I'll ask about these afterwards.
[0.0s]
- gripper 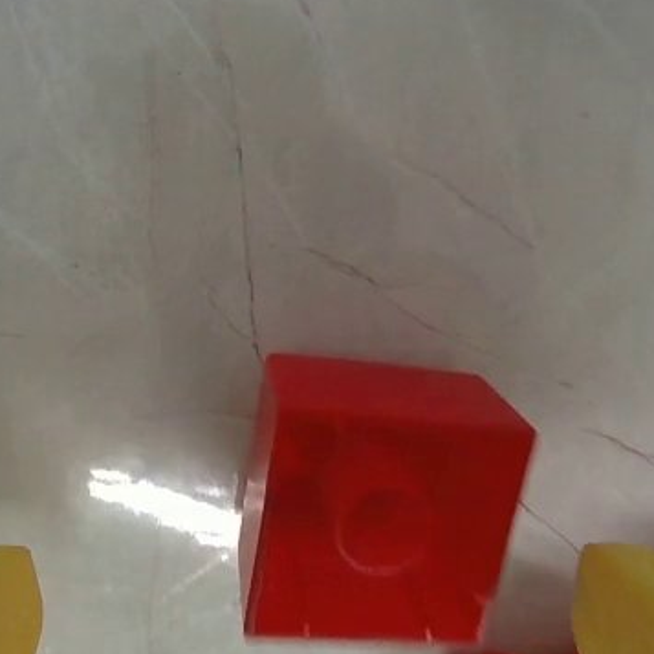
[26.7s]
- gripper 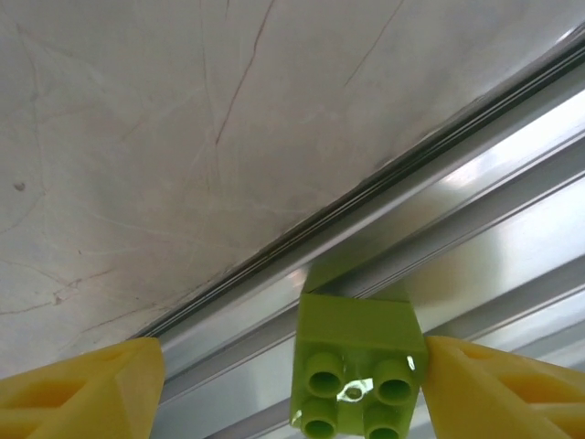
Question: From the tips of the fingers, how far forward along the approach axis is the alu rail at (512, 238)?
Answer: 0.4 inches.

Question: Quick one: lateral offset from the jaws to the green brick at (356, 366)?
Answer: 0.6 inches right.

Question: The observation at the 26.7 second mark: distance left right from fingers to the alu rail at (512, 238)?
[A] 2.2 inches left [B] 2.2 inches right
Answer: [B] 2.2 inches right

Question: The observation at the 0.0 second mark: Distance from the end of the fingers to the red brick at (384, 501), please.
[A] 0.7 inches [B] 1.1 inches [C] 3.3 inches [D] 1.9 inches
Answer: [A] 0.7 inches

